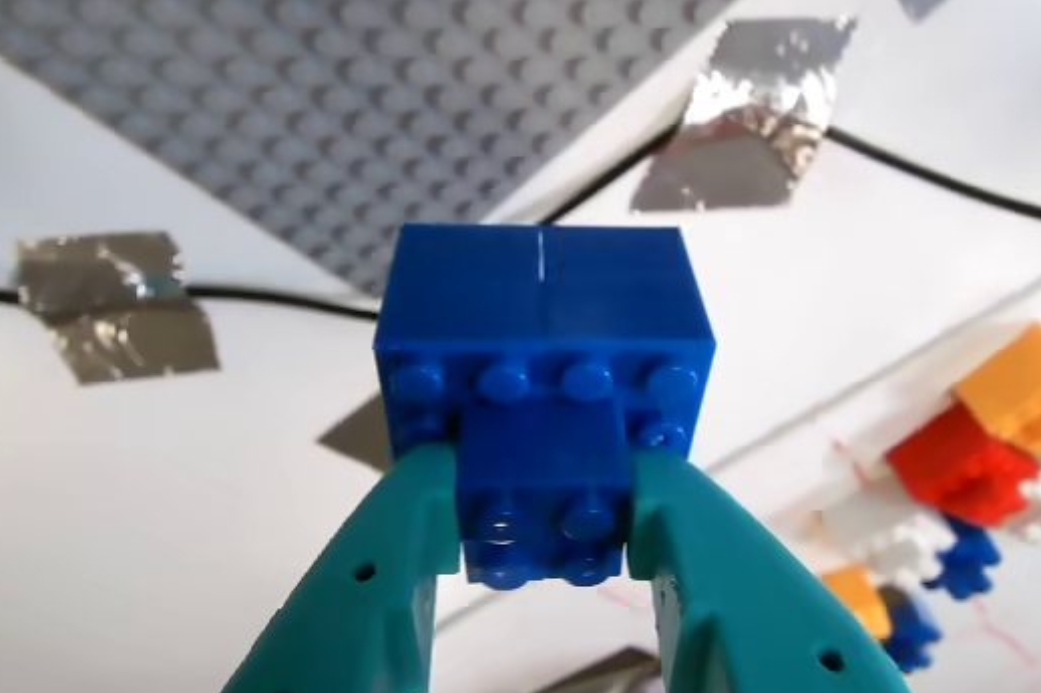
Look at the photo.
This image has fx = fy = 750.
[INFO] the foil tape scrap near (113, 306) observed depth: 169mm
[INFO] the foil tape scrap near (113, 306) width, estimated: 34mm
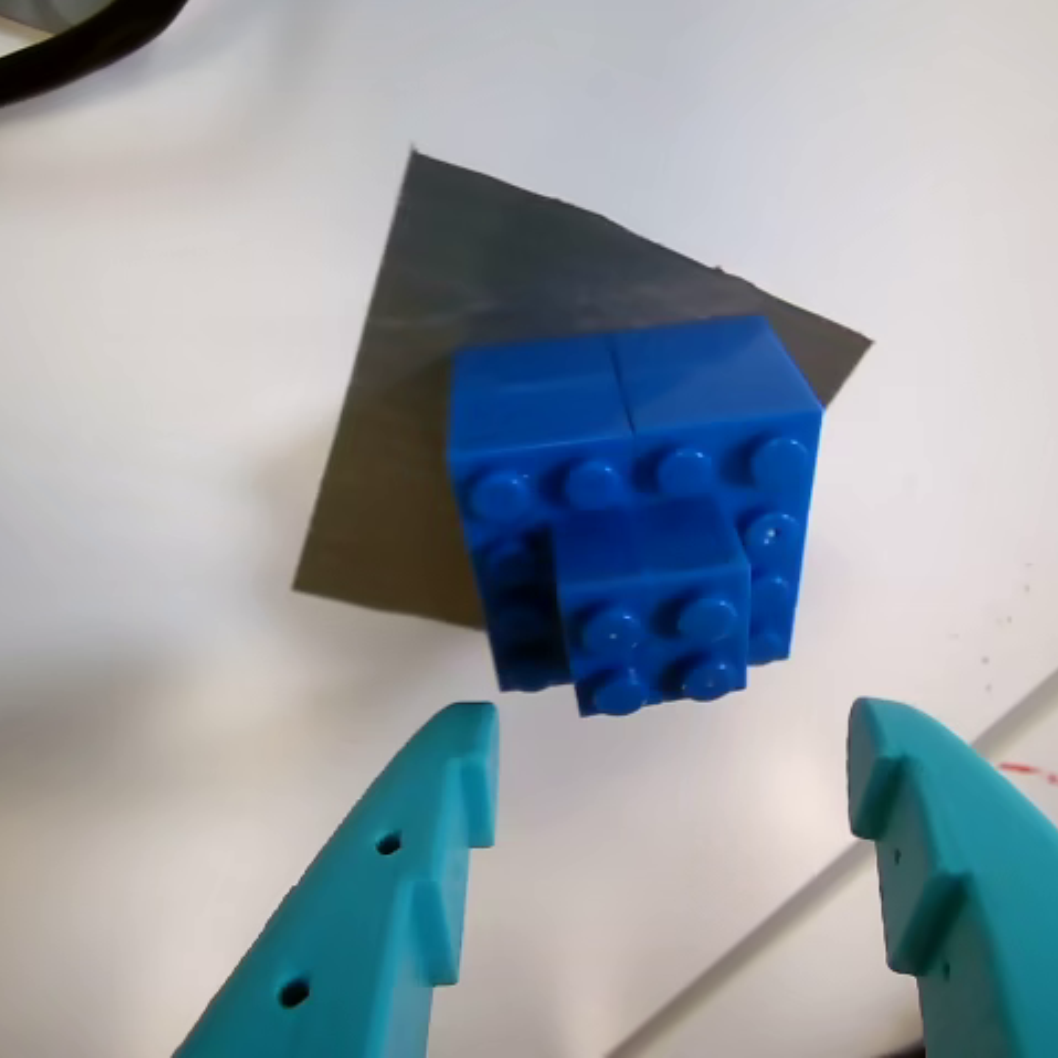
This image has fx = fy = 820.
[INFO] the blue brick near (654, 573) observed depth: 60mm
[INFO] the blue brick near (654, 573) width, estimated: 14mm
